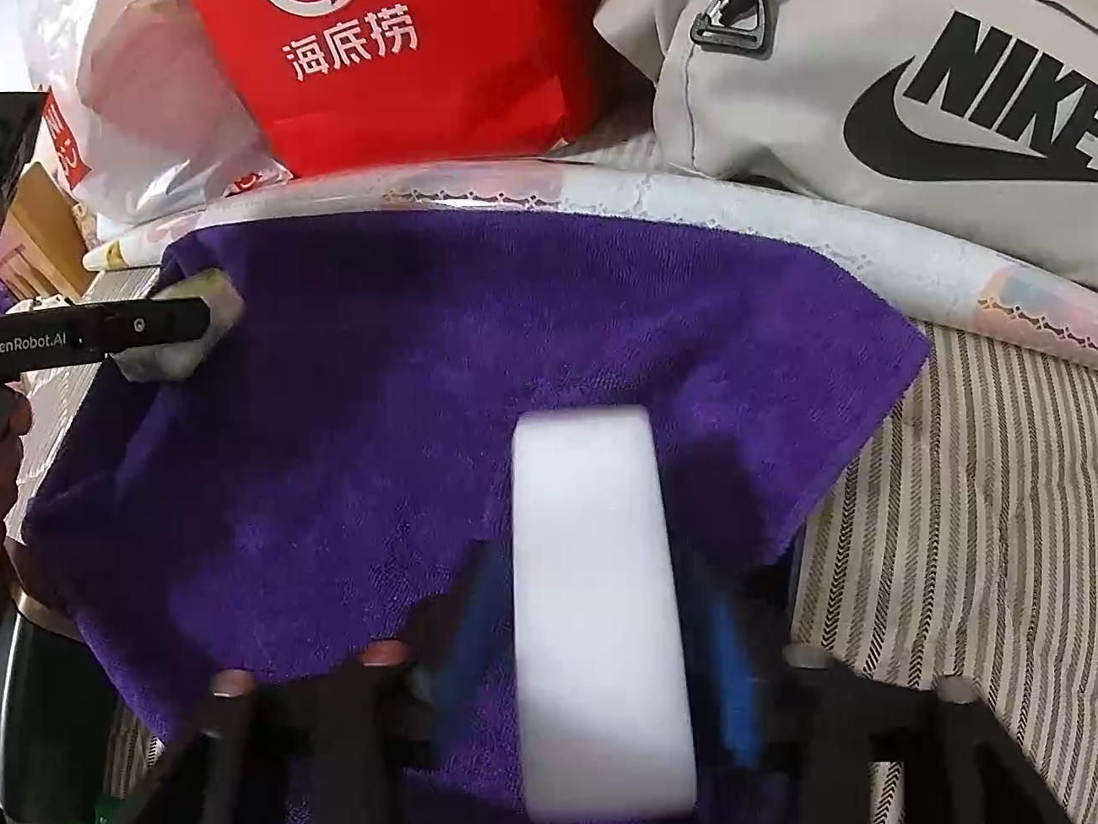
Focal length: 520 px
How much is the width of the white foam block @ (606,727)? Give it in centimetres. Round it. 3 cm
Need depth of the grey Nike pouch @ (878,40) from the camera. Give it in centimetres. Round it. 13 cm
